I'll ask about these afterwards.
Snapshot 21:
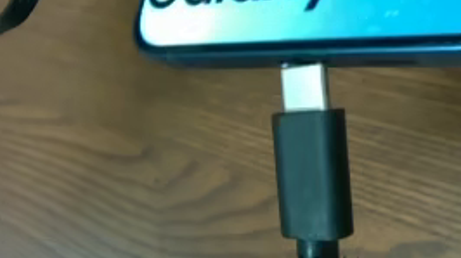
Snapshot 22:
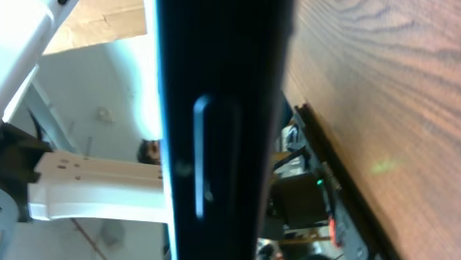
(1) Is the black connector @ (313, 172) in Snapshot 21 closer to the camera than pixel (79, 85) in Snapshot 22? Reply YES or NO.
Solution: YES
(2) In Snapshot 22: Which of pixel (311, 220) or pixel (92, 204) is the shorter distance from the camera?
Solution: pixel (92, 204)
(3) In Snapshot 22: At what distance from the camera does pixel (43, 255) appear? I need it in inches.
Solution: 114
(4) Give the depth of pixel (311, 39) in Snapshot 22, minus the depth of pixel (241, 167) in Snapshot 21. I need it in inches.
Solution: 5
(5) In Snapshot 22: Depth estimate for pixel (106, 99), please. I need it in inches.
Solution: 149
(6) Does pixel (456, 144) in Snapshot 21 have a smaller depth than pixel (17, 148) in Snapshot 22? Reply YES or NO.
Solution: YES
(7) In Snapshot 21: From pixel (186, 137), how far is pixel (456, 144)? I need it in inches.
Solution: 6
